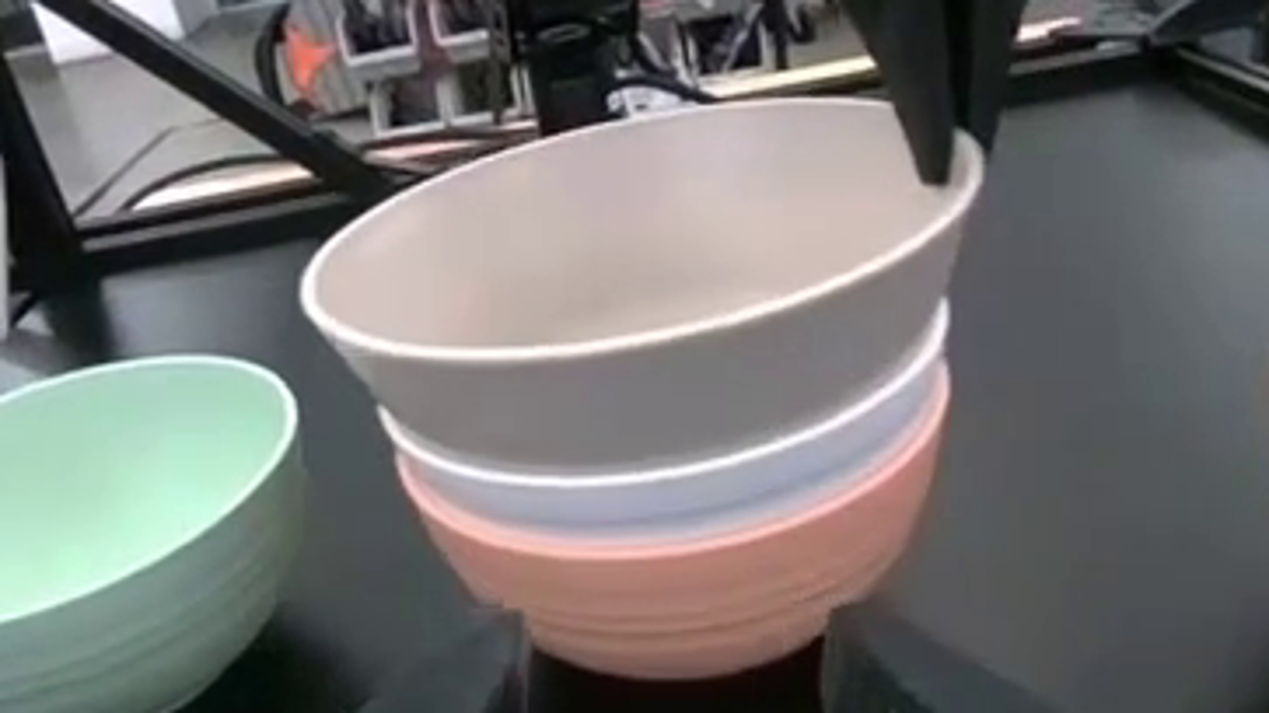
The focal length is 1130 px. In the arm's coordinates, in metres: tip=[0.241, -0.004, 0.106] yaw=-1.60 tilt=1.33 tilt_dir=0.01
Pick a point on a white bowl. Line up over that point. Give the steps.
White bowl: at (662, 487)
Spot straight below the gripper: below the picture
Error right in the picture ≈ 0.001 m
Error up in the picture ≈ 0.112 m
Picture right, in the arm's axes = (cos(yaw), sin(yaw)) = (cos(-1.60), sin(-1.60)) = (-0.029, -1.000)
Picture up, in the arm's axes = (-sin(yaw), cos(yaw)) = (1.000, -0.029)
Move = error right × picture right + error up × picture up = 0.001 × (-0.029, -1.000) + 0.112 × (1.000, -0.029) = (0.112, -0.004) m
Target = tip + move = (0.241, -0.004) + (0.112, -0.004) = (0.353, -0.008) m
Length of the move = √(0.112² + (-0.004)²) = 0.112 m
Lined up already (within 0.02 m)? 0.112 ≥ 0.02, so no
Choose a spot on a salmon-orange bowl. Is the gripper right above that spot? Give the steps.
Salmon-orange bowl: at (662, 581)
Spot straight below the gripper: below the picture
Error right in the picture ≈ -0.002 m
Error up in the picture ≈ 0.108 m
Picture right, in the arm's axes = (cos(yaw), sin(yaw)) = (cos(-1.60), sin(-1.60)) = (-0.029, -1.000)
Picture up, in the arm's axes = (-sin(yaw), cos(yaw)) = (1.000, -0.029)
Move = error right × picture right + error up × picture up = -0.002 × (-0.029, -1.000) + 0.108 × (1.000, -0.029) = (0.108, -0.001) m
Target = tip + move = (0.241, -0.004) + (0.108, -0.001) = (0.349, -0.005) m
Length of the move = √(0.108² + (-0.001)²) = 0.108 m
Lined up (within 0.02 m)? 0.108 ≥ 0.02, so no
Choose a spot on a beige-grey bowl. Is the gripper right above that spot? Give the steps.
Beige-grey bowl: at (644, 267)
Spot straight below the gripper: below the picture
Error right in the picture ≈ 0.004 m
Error up in the picture ≈ 0.246 m
Picture right, in the arm's axes = (cos(yaw), sin(yaw)) = (cos(-1.60), sin(-1.60)) = (-0.029, -1.000)
Picture up, in the arm's axes = (-sin(yaw), cos(yaw)) = (1.000, -0.029)
Move = error right × picture right + error up × picture up = 0.004 × (-0.029, -1.000) + 0.246 × (1.000, -0.029) = (0.246, -0.011) m
Target = tip + move = (0.241, -0.004) + (0.246, -0.011) = (0.487, -0.015) m
Length of the move = √(0.246² + (-0.011)²) = 0.246 m
Lined up (within 0.02 m)? 0.246 ≥ 0.02, so no
